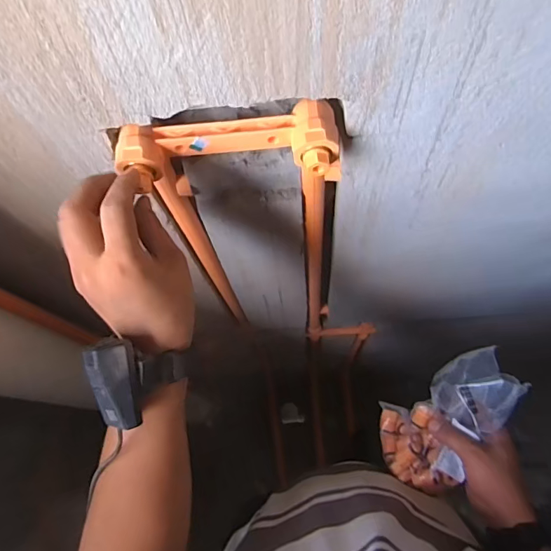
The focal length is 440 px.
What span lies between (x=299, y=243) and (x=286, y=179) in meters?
0.138

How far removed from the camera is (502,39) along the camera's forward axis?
289mm

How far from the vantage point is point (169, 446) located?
383 mm

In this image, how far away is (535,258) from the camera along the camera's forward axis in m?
0.642

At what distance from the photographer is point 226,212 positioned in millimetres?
493

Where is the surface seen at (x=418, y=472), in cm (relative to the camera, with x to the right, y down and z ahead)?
(18.4, 25.4, 56.2)

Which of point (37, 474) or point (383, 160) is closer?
point (383, 160)

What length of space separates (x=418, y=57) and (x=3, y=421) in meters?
0.798

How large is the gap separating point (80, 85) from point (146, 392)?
0.783ft

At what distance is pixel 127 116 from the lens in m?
0.342

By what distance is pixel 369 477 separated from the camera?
0.569 m

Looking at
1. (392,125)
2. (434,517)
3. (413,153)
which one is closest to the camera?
(392,125)

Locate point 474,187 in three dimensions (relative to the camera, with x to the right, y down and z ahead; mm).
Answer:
(210, -93, 460)

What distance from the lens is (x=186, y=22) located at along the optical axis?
26.8 centimetres

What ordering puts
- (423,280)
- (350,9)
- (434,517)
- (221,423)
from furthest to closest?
(221,423), (423,280), (434,517), (350,9)

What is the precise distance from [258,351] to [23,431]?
89.4 centimetres

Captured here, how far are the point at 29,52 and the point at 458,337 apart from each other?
135.0cm

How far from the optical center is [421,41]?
0.287 m

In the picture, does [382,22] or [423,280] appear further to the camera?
[423,280]

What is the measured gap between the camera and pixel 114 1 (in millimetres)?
254

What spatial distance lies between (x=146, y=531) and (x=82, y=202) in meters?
0.279

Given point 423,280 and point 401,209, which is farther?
point 423,280

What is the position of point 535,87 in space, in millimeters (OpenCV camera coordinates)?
(197, -143, 331)
